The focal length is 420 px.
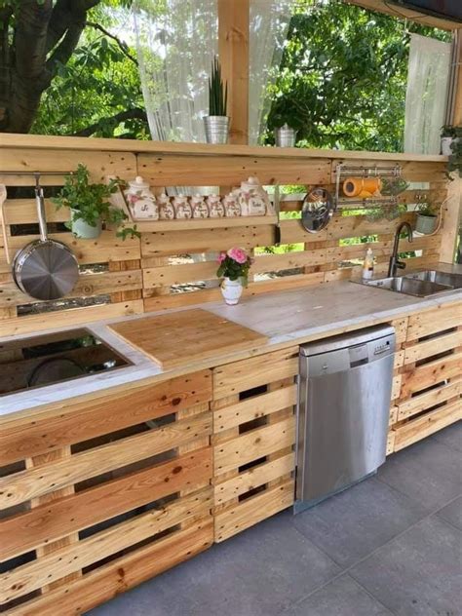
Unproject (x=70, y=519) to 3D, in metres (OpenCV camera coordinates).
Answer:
(-0.52, 0.68, 1.36)

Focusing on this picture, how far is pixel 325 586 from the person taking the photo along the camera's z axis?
64.5 inches

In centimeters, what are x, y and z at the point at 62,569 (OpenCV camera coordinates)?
(-55, 86, 139)

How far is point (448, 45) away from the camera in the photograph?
2.82 metres

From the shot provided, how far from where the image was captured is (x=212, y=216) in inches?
78.0

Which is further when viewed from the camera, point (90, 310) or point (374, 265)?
point (374, 265)

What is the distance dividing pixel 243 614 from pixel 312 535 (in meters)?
0.50

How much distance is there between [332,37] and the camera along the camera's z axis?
3076 mm

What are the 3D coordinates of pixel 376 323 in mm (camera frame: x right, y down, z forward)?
(687, 71, 1997)

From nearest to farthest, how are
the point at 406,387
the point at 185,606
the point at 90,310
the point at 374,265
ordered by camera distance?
the point at 185,606, the point at 90,310, the point at 406,387, the point at 374,265

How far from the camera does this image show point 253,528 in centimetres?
193

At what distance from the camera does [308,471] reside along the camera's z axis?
75.0 inches

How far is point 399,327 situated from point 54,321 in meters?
1.63

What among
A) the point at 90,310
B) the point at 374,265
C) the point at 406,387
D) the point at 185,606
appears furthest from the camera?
the point at 374,265

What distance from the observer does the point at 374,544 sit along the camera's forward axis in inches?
72.4

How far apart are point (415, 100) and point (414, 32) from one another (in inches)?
33.4

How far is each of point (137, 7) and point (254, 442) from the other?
190 cm

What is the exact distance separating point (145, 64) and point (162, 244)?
79 centimetres

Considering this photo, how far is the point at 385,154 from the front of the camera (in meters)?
2.56

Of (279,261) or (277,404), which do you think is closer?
(277,404)

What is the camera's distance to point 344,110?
10.1 ft

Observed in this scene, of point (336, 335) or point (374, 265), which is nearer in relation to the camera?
point (336, 335)

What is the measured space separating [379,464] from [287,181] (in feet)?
5.15
